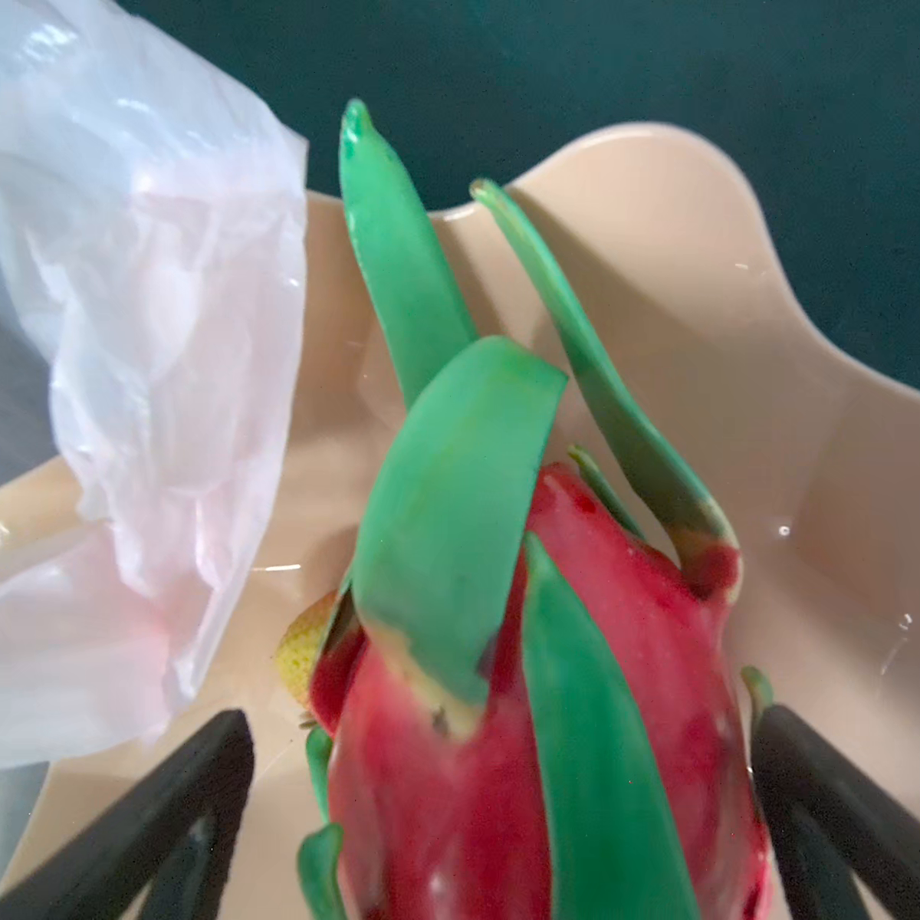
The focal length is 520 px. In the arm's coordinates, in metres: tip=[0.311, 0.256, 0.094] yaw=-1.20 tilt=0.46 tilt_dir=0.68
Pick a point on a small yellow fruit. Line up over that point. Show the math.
Small yellow fruit: pixel (296, 634)
Going straight down, the gripper lands at: (483, 742)
Gap right in the picture ≈ -0.063 m
Gap up in the picture ≈ -0.002 m
Picture right, in the arm's axes = (cos(yaw), sin(yaw)) = (cos(-1.20), sin(-1.20)) = (0.362, -0.932)
Picture up, in the arm's axes = (-sin(yaw), cos(yaw)) = (0.932, 0.362)
Move = gap right * picture right + gap up * picture up = -0.063 * (0.362, -0.932) + (-0.002) * (0.932, 0.362) = (-0.025, 0.058) m
New position = tip + move = (0.311, 0.256) + (-0.025, 0.058) = (0.286, 0.314) m
Distance to move = sqrt((-0.025)^2 + 0.058^2) = 0.063 m
Lined up before the move (within 0.02 m)? 0.063 >= 0.02, so no
